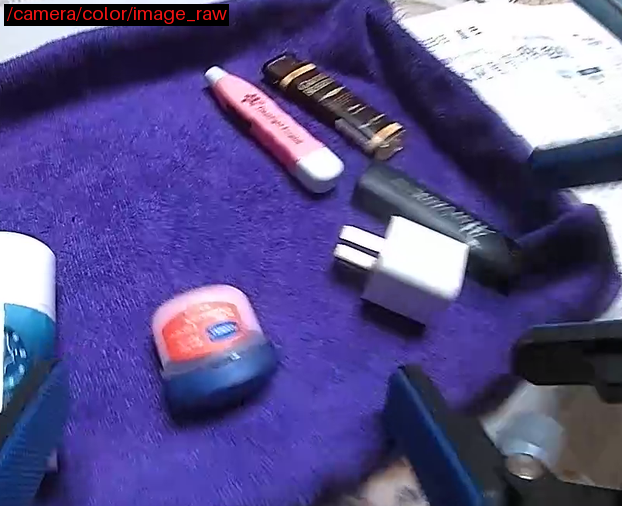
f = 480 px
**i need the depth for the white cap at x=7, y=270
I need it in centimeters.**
12.4 cm

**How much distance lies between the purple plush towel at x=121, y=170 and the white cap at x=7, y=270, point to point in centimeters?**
7.8 cm

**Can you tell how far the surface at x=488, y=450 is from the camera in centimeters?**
8.2 cm

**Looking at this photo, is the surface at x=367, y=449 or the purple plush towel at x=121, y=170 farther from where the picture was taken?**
the purple plush towel at x=121, y=170

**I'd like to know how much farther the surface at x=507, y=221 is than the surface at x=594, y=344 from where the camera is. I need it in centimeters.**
9.8 cm

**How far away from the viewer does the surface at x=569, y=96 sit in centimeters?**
27.7 cm

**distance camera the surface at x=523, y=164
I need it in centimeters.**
18.9 cm

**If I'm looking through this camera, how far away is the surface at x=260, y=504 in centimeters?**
10.6 cm

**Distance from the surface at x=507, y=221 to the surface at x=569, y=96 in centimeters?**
14.9 cm

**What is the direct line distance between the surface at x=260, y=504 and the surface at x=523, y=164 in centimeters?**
16.5 cm

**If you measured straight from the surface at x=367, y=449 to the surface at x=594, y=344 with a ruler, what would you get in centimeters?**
6.4 cm

